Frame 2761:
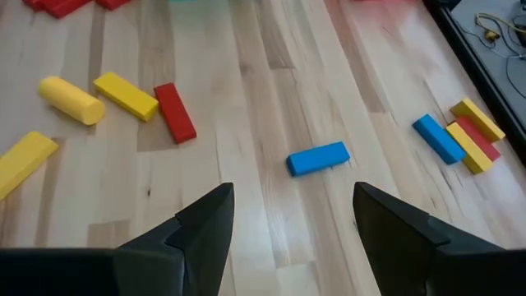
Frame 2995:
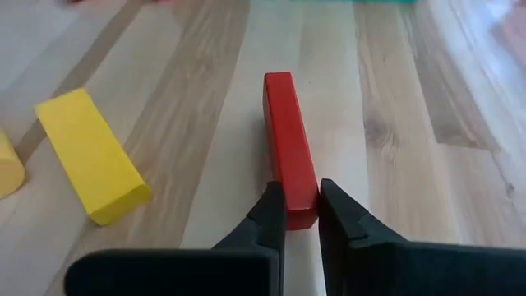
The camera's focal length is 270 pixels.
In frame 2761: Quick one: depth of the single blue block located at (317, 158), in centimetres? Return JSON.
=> {"estimate_cm": 32.1}
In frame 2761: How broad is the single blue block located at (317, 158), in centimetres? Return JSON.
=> {"estimate_cm": 2.8}
